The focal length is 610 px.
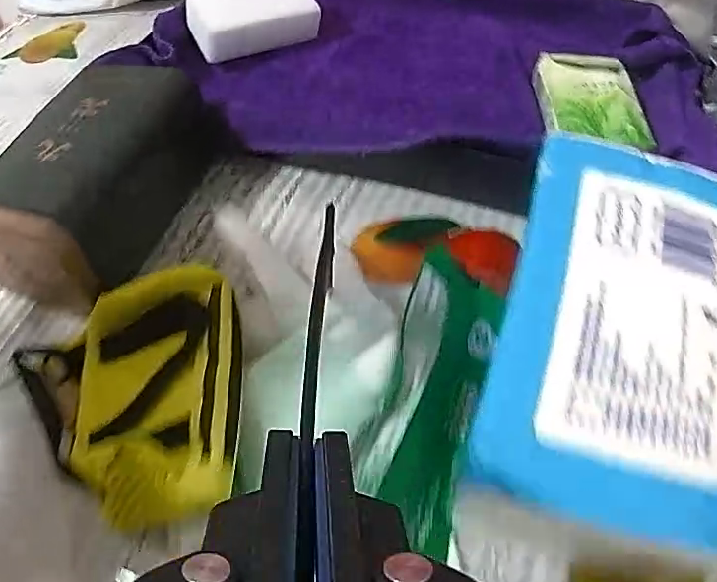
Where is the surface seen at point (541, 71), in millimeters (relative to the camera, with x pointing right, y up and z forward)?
(105, 123, 316)

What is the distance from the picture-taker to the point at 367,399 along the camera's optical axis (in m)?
0.211

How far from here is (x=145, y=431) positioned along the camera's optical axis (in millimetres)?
213

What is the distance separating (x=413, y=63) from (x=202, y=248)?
186 millimetres

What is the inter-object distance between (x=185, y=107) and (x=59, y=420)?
6.30 inches

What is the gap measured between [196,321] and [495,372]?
11.7 centimetres

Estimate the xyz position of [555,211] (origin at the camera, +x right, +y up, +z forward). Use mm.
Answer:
(73, 29, 214)

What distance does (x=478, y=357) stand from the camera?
0.236 metres

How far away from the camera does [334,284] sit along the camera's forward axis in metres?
0.267

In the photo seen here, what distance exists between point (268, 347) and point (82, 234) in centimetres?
9.2

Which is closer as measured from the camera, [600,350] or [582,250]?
[600,350]

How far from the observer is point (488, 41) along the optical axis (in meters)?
0.382

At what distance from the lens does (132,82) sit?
0.279m

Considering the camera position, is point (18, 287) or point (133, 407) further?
point (18, 287)

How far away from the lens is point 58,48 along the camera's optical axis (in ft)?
1.422

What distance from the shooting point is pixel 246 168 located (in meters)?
0.323

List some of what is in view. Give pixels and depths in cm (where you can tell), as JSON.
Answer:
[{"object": "thin dark strip", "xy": [319, 315]}, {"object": "blue tissue pack", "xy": [619, 335], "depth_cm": 18.1}]

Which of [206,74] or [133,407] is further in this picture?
[206,74]
